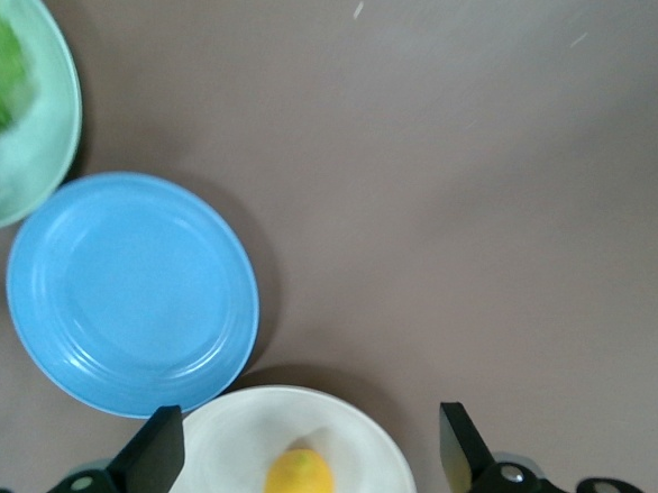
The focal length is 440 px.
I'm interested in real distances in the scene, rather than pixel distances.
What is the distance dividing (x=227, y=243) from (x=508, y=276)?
0.721 feet

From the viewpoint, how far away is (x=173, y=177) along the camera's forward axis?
33.7 centimetres

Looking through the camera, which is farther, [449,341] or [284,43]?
[449,341]

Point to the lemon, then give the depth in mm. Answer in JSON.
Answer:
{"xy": [299, 487], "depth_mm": 319}

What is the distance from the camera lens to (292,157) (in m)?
0.33

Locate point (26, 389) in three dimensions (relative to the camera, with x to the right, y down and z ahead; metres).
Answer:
(-0.263, 0.124, 0.379)

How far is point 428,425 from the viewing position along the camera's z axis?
36.9 cm

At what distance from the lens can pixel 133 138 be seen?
1.089 ft

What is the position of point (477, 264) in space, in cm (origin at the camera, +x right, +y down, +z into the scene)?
(11.8, 1.4, 34.0)

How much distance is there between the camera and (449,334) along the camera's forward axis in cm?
35.3

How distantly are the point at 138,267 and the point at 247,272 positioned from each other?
0.09 metres

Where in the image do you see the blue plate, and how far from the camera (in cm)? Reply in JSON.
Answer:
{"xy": [130, 291], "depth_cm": 35.1}

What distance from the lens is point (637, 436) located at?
0.36 meters

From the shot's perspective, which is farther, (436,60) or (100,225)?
(100,225)

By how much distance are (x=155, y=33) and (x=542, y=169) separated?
304mm

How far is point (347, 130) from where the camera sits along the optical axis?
32.6 cm

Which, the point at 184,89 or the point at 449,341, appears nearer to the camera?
the point at 184,89

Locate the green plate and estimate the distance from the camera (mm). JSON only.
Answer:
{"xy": [29, 151], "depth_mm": 332}

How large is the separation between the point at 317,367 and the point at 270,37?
0.26 metres

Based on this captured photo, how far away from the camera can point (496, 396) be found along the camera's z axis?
361 mm
